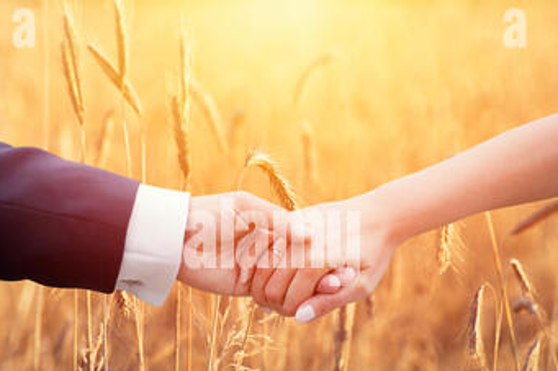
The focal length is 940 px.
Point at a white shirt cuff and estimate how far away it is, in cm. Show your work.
Location: (154, 244)
Opposite edges: (143, 299), (164, 190)
Size in pixels = √((164 - 143)² + (299 - 190)²) = 111 px
True size ≈ 10.1 cm
Depth = focal length · true size / size in pixels = 940 · 10.1 / 111 = 85.5 cm
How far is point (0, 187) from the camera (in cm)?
80.0
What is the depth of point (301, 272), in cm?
94.7
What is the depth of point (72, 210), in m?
0.803
